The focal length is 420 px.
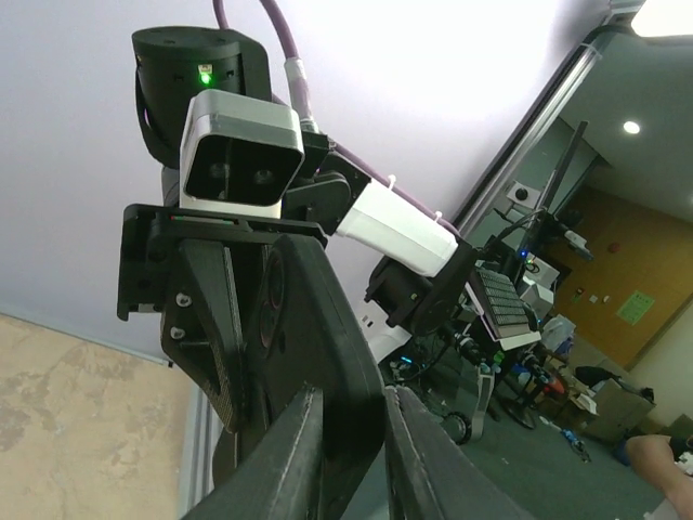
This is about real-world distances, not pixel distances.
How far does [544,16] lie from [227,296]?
79.3cm

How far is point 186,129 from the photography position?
0.177 m

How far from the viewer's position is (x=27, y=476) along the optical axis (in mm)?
455

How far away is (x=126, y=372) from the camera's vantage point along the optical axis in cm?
66.1

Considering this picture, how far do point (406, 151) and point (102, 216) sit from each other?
0.519m

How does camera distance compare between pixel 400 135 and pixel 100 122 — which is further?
pixel 400 135

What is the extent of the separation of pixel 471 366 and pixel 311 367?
1.896 m

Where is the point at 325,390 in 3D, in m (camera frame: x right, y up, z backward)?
(-0.006, -0.031, -0.103)

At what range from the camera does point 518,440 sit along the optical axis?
10.410 ft

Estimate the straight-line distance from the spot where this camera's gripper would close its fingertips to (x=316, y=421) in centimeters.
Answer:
1.5

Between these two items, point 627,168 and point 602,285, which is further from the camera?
point 602,285

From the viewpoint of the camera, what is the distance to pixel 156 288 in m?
0.209

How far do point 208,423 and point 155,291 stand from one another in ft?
1.749

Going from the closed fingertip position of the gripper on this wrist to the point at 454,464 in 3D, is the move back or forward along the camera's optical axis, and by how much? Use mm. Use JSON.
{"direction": "back", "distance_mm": 36}

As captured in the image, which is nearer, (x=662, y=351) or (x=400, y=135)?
(x=400, y=135)

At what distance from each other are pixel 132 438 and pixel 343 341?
0.589m

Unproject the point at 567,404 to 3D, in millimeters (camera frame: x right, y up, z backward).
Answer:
(2000, -1301, -3814)

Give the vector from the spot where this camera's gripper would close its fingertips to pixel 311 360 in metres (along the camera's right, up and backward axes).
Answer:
(-0.011, 0.008, -0.016)

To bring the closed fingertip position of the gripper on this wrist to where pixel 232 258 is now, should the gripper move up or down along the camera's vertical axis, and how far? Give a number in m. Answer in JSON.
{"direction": "up", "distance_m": 0.035}

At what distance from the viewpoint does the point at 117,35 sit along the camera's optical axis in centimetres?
57.9

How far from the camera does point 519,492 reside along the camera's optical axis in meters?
2.496

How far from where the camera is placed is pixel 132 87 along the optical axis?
1.996ft

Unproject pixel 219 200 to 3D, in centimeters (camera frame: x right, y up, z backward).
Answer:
(-5.9, 2.8, -19.2)

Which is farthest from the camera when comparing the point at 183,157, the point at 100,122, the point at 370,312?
the point at 100,122

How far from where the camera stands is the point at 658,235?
4.474 meters

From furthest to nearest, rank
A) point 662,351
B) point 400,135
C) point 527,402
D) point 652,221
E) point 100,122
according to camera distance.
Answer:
point 652,221
point 662,351
point 527,402
point 400,135
point 100,122

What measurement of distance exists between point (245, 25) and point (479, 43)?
38.5 cm
